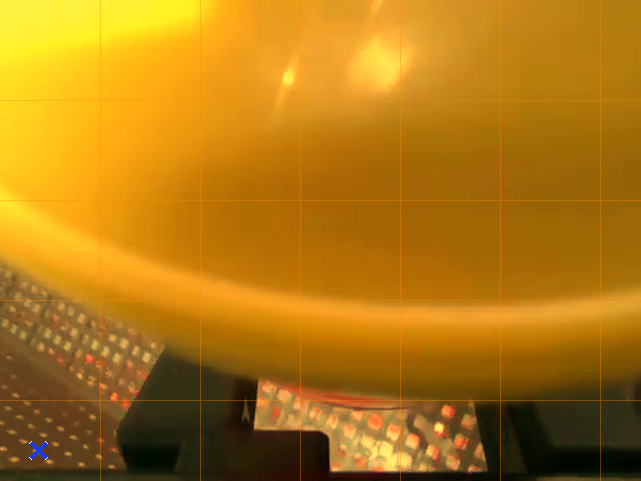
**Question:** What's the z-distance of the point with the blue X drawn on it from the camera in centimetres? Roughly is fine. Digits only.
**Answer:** 23

